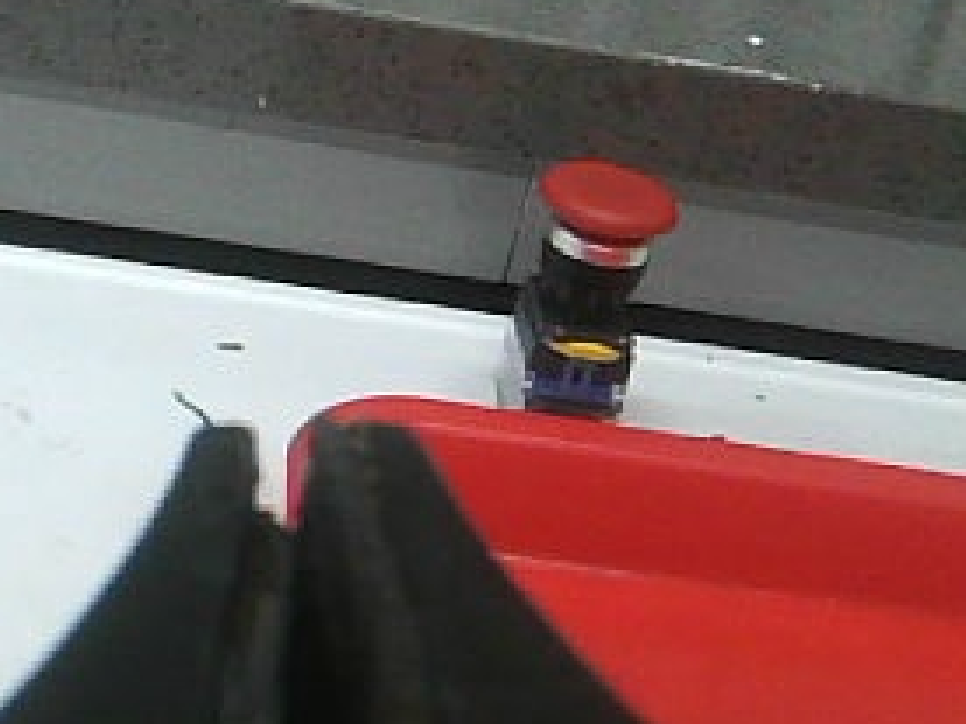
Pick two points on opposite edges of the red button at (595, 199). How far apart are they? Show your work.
Real size ≈ 3.9 cm
Endpoints: (539, 185), (678, 220)
Apparent size = sqrt((678 - 539)^2 + (220 - 185)^2) = 143 px
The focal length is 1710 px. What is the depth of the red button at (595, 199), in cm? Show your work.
Distance = focal length * real size / apparent size = 1710 * 3.9 / 143 = 46.6 cm
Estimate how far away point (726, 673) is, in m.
0.408
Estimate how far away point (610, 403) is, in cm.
48.6
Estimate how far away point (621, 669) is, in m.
0.402
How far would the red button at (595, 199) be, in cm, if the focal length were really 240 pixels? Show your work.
Distance = focal length * real size / apparent size = 240 * 3.9 / 143 = 6.5 cm
